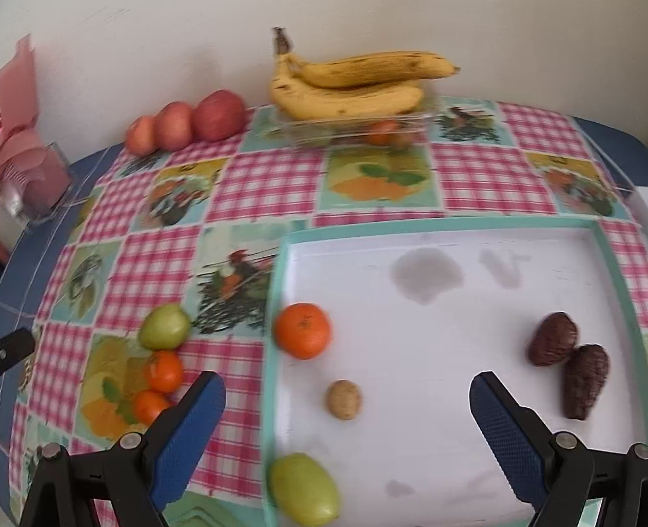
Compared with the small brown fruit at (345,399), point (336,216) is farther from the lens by 4.2in.
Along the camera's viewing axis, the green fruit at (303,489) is 5.7in out.
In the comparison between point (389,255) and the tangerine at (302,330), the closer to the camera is the tangerine at (302,330).
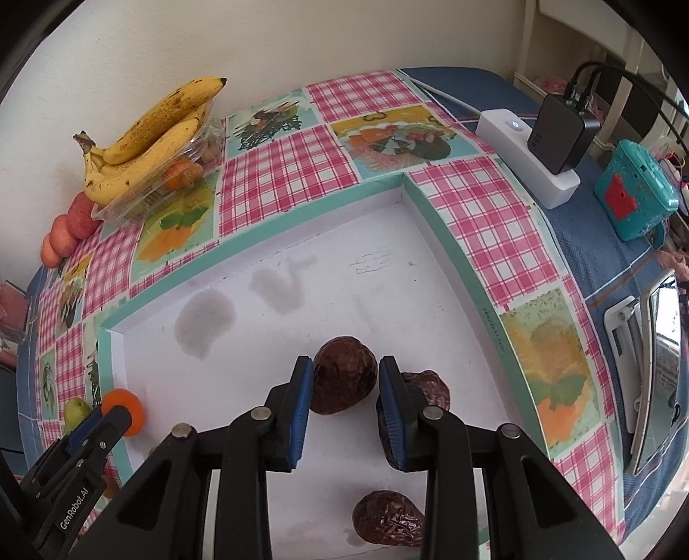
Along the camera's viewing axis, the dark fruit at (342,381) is 4.6in out.
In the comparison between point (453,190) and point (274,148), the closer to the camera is point (453,190).
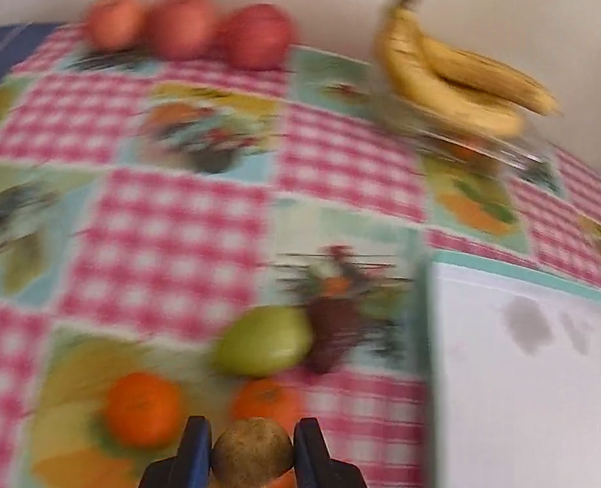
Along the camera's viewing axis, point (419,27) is 13.1in out.
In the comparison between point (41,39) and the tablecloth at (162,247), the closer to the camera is the tablecloth at (162,247).
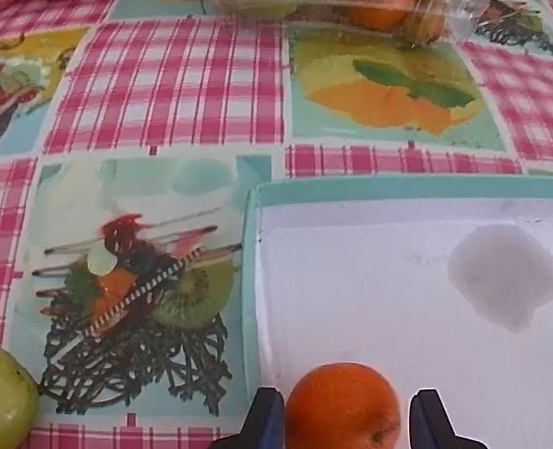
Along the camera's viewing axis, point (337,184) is 6.7in out.
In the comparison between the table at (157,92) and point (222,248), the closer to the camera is point (222,248).
